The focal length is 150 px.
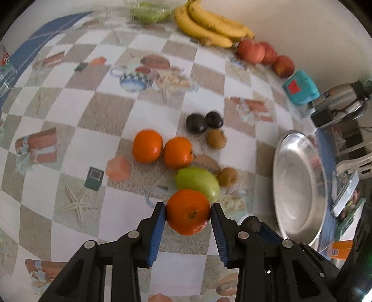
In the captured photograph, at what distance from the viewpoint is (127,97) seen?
191mm

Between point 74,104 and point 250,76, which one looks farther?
point 250,76

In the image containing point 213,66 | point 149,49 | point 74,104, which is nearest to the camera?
point 74,104

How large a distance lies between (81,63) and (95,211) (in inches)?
9.72

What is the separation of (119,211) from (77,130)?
115 mm

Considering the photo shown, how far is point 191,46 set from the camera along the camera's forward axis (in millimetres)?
269

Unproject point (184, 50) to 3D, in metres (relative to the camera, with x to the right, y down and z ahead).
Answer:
(-0.002, -0.207, 0.259)

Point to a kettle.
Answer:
[340, 102]

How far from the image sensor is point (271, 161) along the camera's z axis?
9.22 inches

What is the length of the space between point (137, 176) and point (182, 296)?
0.541ft

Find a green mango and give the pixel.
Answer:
[197, 182]

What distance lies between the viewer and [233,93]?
25.6 cm

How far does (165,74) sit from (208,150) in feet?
0.47

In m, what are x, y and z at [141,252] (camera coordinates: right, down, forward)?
(-0.023, 0.051, 0.061)

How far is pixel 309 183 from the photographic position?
0.852 ft

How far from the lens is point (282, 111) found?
11.71 inches

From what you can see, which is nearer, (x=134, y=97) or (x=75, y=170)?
(x=75, y=170)

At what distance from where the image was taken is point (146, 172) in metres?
0.17

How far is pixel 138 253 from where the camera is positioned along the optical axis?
0.197ft
